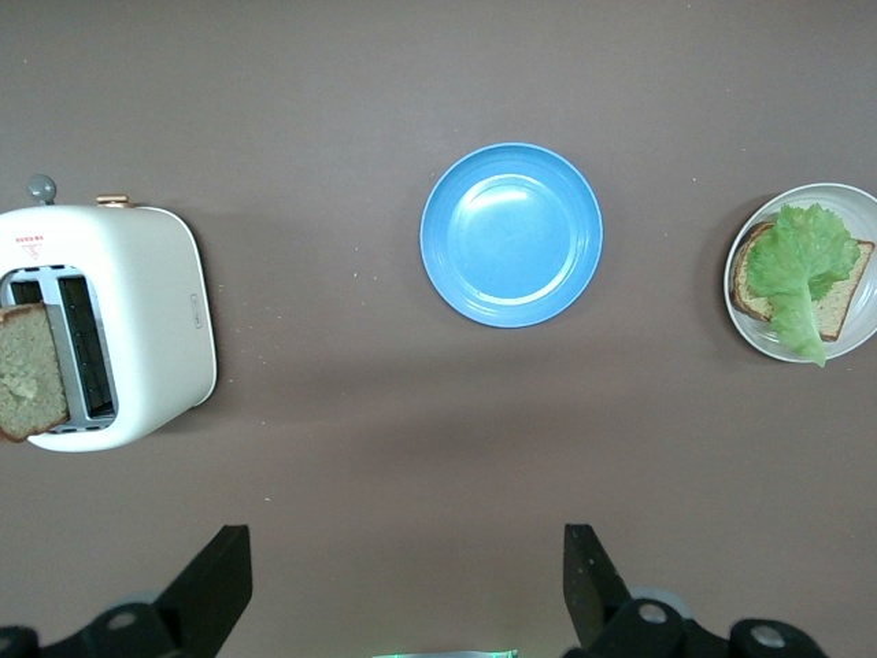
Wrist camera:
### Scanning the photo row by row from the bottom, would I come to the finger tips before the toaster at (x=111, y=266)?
Yes

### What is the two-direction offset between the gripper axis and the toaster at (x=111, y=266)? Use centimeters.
27.7 cm to the left, 9.5 cm up

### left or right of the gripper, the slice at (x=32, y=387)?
Left

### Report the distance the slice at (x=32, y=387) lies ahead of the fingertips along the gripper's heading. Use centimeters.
Approx. 27.9 cm

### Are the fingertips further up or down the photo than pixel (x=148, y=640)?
Up

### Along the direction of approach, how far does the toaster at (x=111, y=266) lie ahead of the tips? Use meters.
Approx. 0.300 m

